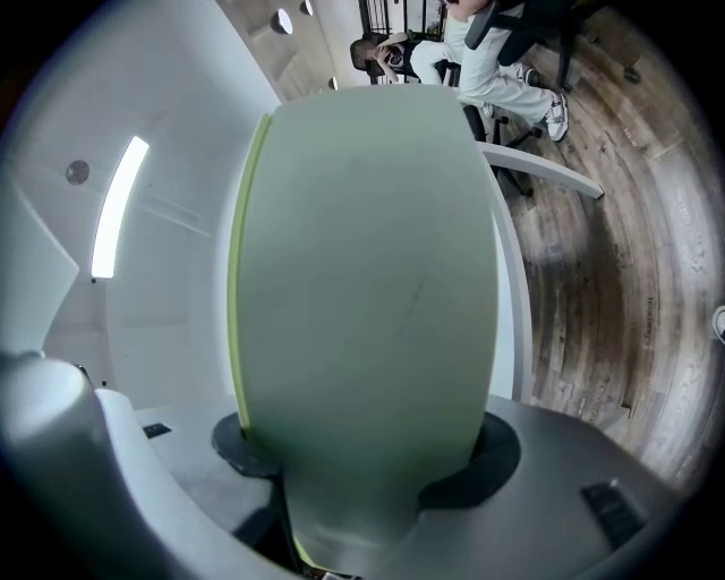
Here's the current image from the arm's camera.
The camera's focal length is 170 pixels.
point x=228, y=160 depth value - 1.62 metres
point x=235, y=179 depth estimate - 1.59 metres
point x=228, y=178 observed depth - 1.60 metres
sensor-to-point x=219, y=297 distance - 1.57 metres
